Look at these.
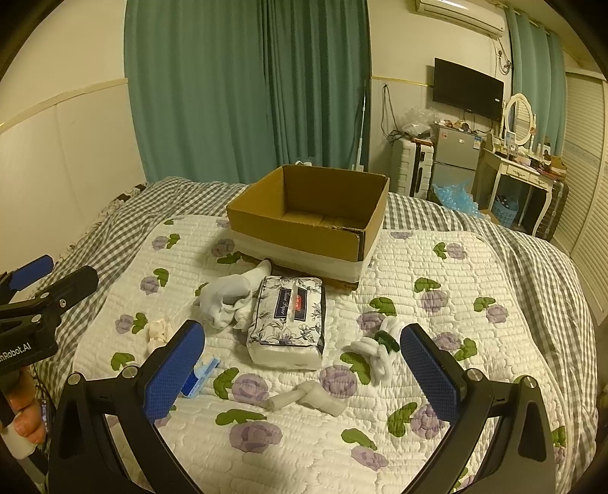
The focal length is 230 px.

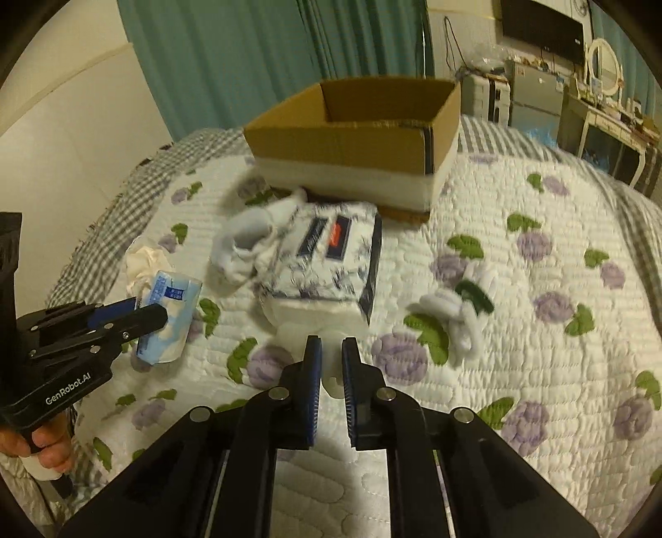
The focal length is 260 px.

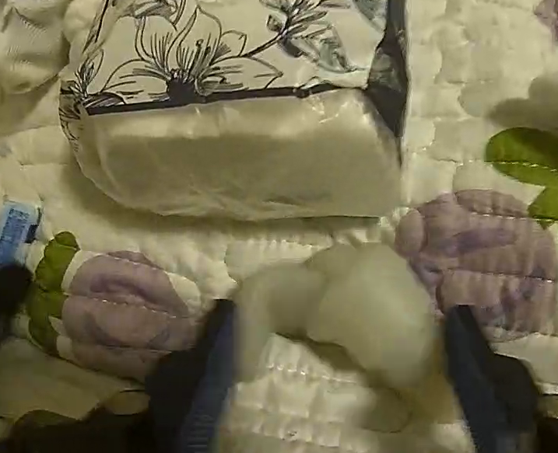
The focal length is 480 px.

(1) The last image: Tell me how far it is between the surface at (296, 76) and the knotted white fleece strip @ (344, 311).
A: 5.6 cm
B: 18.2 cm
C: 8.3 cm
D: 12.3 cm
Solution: A
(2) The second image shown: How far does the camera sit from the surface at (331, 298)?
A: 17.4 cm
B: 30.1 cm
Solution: A
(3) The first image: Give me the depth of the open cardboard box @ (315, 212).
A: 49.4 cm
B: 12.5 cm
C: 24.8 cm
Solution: A
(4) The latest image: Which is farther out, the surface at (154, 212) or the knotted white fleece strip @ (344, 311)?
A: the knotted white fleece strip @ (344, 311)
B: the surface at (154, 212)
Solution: B
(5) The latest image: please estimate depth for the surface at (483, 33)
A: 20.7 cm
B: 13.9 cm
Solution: B
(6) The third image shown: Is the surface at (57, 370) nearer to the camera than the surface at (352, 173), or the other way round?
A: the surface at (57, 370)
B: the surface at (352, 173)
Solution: B
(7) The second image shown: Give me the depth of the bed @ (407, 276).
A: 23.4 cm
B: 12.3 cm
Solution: A
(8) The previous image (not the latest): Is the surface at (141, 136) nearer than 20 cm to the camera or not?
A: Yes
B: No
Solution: B
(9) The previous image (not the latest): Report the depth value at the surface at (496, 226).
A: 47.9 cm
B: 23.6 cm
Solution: B
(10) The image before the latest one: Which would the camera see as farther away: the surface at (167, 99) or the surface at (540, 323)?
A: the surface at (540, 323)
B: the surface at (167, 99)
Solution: B
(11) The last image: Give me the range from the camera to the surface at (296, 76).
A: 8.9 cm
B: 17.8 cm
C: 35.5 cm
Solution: A
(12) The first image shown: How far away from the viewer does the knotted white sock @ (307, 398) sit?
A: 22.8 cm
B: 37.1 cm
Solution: A
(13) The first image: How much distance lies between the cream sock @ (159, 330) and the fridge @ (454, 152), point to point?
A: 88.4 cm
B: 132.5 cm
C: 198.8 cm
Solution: C
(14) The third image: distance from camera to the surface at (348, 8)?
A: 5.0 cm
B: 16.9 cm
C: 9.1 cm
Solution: C
